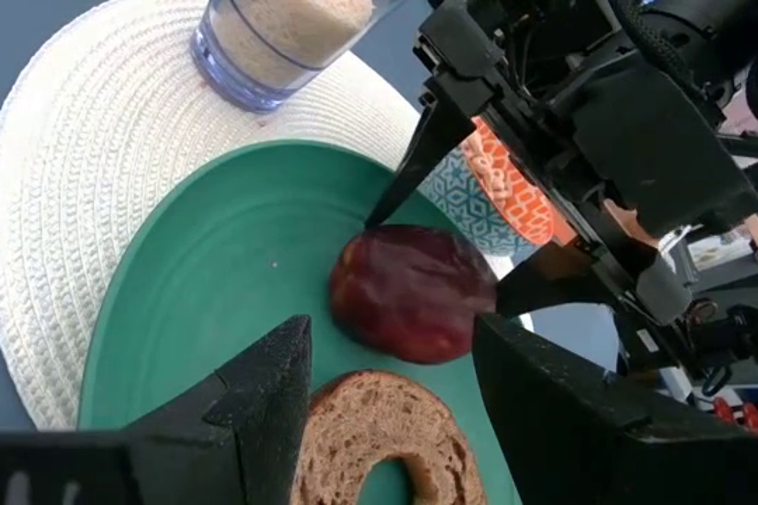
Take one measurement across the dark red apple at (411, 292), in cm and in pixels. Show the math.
True size ≈ 6.5 cm
Edge pixels: (389, 353), (436, 228)
Size in pixels = √((436 - 389)² + (353 - 228)²) = 134 px
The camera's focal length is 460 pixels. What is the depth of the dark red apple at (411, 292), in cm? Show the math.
Distance from the camera = focal length · true size / size in pixels = 460 · 6.5 / 134 = 22.3 cm
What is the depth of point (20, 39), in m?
0.182
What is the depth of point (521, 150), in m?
0.204
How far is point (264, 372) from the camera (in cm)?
7.5
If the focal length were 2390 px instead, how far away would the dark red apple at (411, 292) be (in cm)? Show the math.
Distance from the camera = focal length · true size / size in pixels = 2390 · 6.5 / 134 = 115.9 cm
